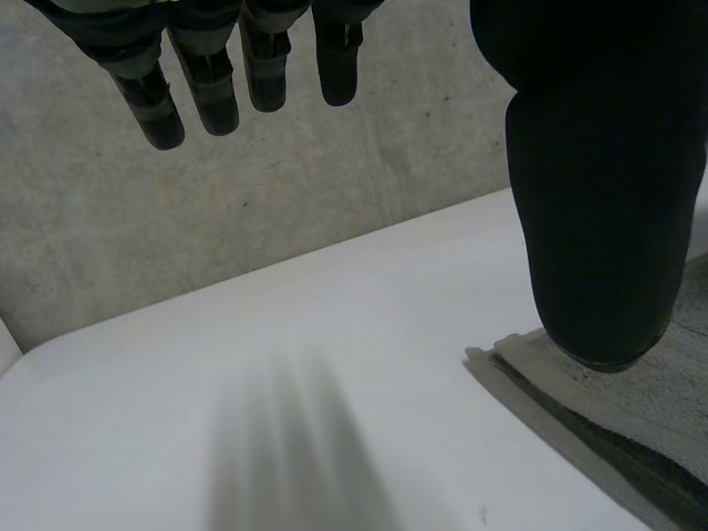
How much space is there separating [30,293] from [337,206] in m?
0.451

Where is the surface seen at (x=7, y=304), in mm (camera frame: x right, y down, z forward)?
(-479, 49, 592)

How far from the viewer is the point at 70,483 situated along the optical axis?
300 mm

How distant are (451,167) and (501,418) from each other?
0.523m

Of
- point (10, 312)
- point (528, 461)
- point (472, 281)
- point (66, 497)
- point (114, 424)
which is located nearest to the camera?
point (528, 461)

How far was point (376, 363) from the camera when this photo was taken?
0.346 meters

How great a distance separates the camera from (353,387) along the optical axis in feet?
1.058

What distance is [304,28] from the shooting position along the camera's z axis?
0.597 meters

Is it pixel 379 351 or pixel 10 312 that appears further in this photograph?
pixel 10 312

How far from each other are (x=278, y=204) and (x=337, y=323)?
0.289 meters

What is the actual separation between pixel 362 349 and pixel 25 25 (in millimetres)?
557

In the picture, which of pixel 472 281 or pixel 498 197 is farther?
pixel 498 197

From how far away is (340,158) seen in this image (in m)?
0.659

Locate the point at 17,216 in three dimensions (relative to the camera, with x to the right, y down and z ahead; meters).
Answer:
(-0.446, -0.070, 0.567)

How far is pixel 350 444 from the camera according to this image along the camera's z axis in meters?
0.269

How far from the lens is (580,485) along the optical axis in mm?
211

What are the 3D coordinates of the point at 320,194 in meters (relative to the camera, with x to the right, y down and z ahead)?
(-0.053, -0.115, 0.665)

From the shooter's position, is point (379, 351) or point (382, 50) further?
point (382, 50)

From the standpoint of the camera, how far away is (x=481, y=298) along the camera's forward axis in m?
0.409

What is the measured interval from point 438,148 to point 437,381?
1.575ft

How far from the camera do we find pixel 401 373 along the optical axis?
0.326m

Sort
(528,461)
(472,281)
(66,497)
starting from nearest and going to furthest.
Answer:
(528,461)
(66,497)
(472,281)

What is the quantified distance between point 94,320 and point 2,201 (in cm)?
19.2
